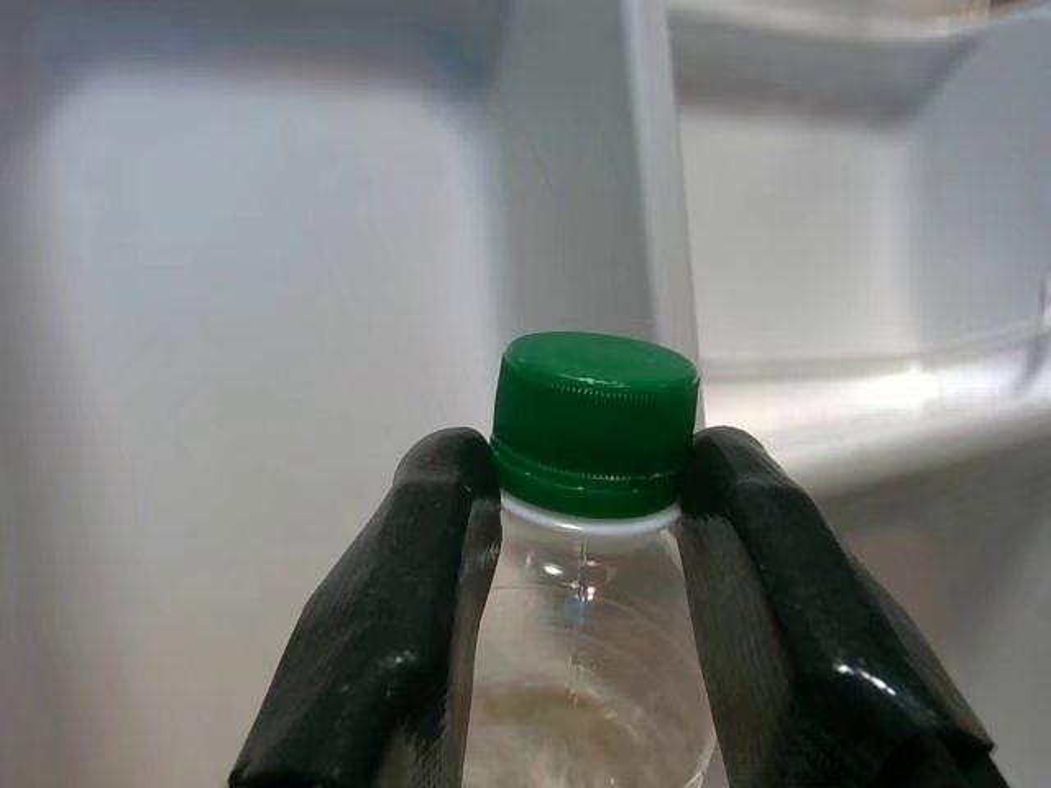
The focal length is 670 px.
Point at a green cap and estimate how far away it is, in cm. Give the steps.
Pixel: (595, 421)
Edge pixels: (495, 414), (692, 438)
Size in pixels = √((692 - 495)² + (438 - 414)²) = 198 px
Real size ≈ 2.7 cm
Distance = focal length · real size / size in pixels = 670 · 2.7 / 198 = 9.1 cm
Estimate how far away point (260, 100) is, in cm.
15.3
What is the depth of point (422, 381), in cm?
17.1
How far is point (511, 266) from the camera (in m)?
0.172
